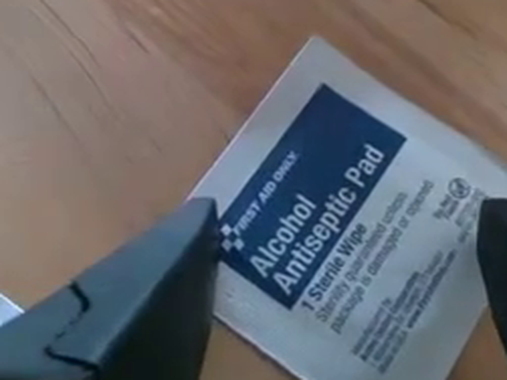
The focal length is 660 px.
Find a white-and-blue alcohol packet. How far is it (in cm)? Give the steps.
Pixel: (348, 182)
Edges: (228, 145), (473, 324)
Span in pixels = sqrt((473 - 228)^2 + (324 - 145)^2) = 303 px
Actual span ≈ 5.1 cm
Depth = focal length * actual span / span in pixels = 660 * 5.1 / 303 = 11.1 cm
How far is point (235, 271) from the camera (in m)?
0.11
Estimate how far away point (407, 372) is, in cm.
10.4
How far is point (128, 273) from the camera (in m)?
0.08
